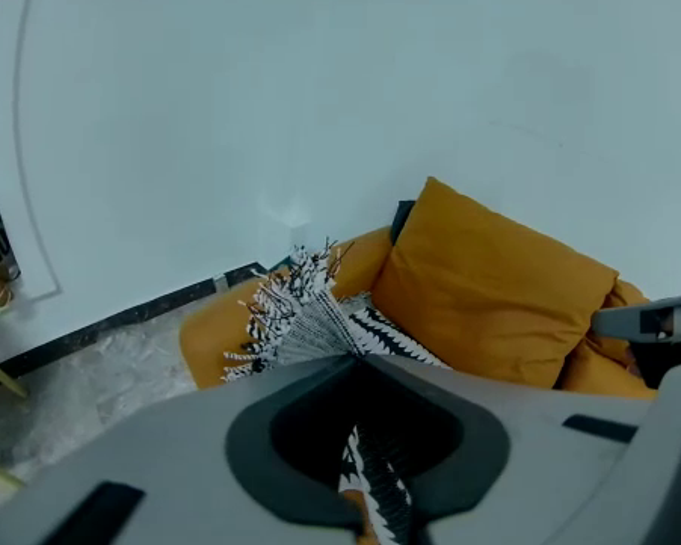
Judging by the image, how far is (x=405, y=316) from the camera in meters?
0.531

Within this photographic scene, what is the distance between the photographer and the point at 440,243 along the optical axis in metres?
0.490

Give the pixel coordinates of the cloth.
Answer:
(381, 501)

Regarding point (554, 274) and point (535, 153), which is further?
point (535, 153)

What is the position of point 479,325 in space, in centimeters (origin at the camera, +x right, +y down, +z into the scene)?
(28.9, 11.8, 43.3)

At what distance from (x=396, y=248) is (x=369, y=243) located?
7.2 cm

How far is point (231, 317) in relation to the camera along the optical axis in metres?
0.328

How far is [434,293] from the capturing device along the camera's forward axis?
0.487 metres

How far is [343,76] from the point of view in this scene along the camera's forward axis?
0.646m

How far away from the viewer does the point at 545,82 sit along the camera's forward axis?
0.327m

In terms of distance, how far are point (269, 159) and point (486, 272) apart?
0.955 meters

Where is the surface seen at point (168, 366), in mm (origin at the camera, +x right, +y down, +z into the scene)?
(-619, 350, 711)

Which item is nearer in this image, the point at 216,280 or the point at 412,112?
the point at 412,112

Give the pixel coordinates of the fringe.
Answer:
(289,314)

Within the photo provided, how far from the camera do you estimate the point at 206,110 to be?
0.632 meters

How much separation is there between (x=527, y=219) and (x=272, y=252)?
3.352 feet

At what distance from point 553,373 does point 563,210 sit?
1.354 ft

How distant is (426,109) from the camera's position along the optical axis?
0.547 m

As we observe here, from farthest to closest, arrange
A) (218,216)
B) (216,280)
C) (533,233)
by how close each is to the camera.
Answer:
(216,280), (218,216), (533,233)
